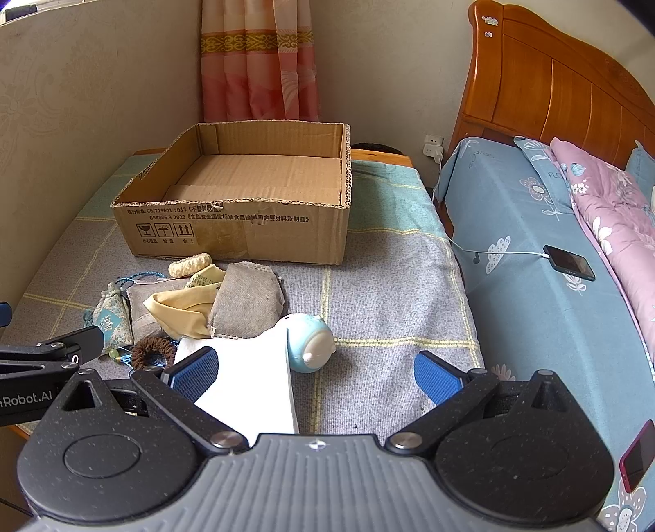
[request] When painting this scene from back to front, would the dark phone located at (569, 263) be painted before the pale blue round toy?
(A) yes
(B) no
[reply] A
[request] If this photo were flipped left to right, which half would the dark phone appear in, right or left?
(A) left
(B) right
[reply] A
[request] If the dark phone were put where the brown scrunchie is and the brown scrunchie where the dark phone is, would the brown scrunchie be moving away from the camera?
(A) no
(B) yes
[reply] B
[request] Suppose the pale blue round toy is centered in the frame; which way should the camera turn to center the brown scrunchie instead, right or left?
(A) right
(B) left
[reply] B
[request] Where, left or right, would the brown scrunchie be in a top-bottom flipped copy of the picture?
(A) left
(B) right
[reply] A
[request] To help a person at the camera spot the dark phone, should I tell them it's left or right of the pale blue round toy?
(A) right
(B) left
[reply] A
